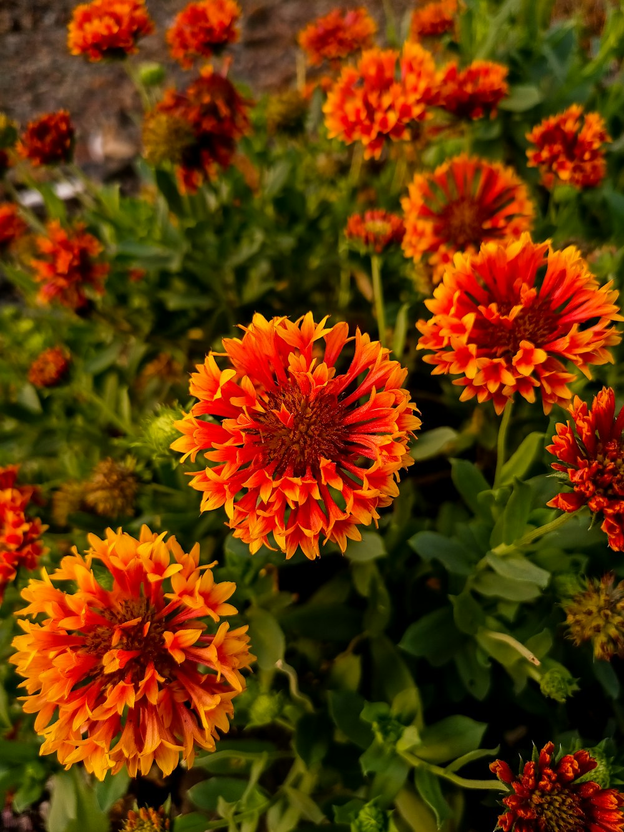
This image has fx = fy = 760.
Input: In this picture, how far from the camera is the green stem at pixel (379,297)?
Output: Approx. 0.333 meters
